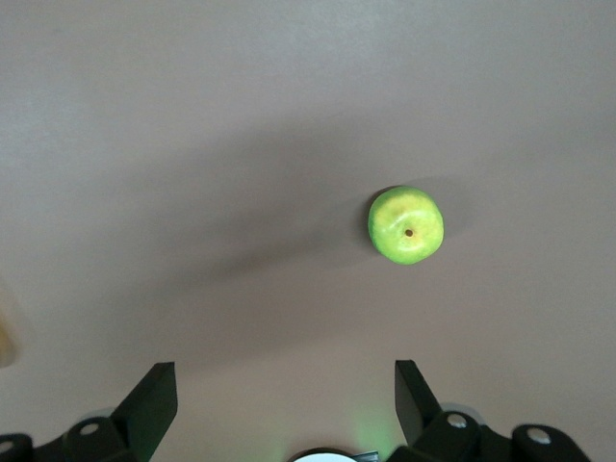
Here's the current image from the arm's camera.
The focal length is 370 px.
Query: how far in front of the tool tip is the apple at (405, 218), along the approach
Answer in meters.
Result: Roughly 0.219 meters
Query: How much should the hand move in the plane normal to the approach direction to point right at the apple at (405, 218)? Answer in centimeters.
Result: Right: 10.9 centimeters, then up: 4.8 centimeters
